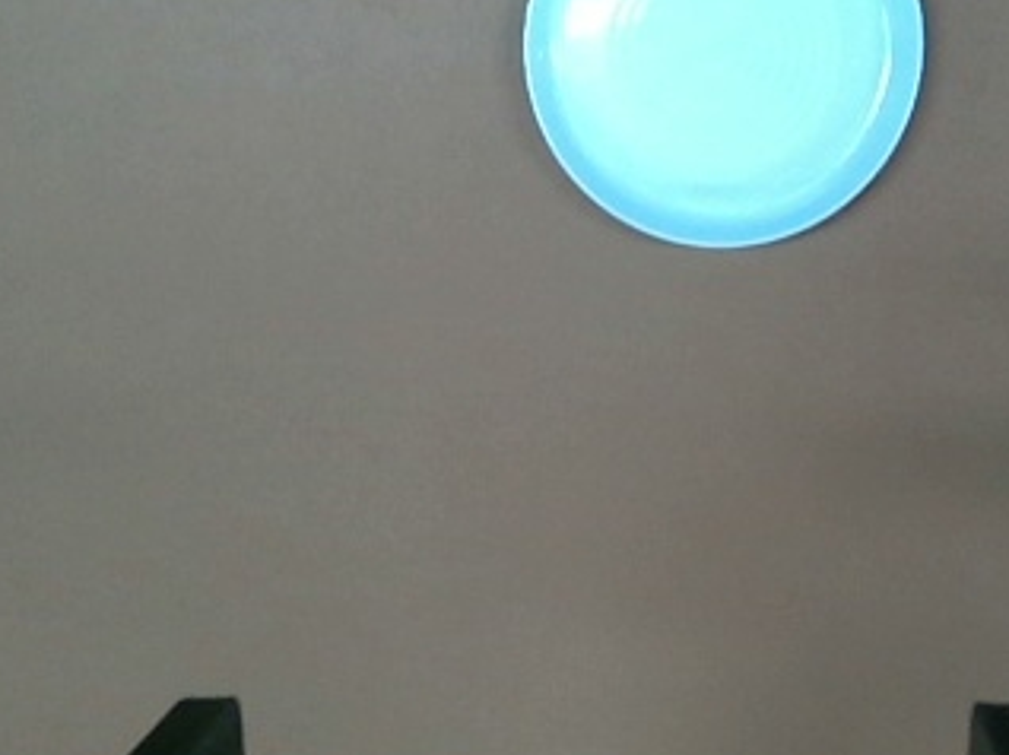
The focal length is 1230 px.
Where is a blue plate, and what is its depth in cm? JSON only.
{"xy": [725, 33], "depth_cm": 58.1}
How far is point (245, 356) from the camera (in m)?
0.628
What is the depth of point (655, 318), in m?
0.611
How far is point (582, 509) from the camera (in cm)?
63.0
